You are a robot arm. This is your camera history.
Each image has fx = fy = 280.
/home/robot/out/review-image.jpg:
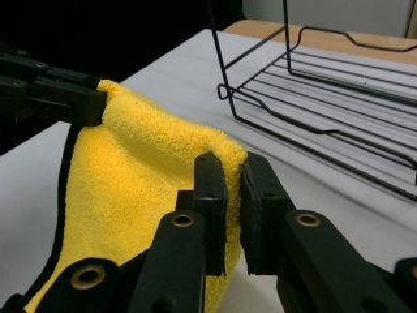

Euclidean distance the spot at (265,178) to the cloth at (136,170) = 3.6 in
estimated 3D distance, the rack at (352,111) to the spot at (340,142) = 1.9 in
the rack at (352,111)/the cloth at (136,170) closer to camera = The cloth
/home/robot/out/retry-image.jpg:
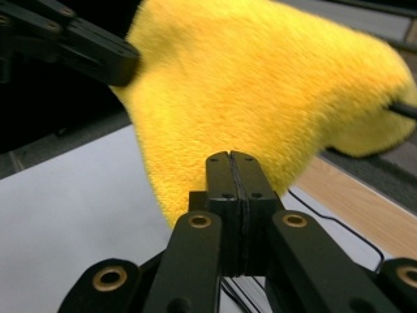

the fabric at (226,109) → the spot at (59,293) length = 11.9 in
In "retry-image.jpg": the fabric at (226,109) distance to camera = 5.4 in
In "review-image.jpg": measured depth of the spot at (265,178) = 3.4 in
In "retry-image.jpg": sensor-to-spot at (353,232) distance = 14.2 in
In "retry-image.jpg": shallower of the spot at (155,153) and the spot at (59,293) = The spot at (155,153)
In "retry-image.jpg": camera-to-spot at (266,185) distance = 3.3 in
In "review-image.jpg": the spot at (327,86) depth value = 13.2 in
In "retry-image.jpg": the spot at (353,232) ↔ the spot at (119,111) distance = 62.5 in
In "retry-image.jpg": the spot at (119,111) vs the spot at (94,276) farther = The spot at (119,111)
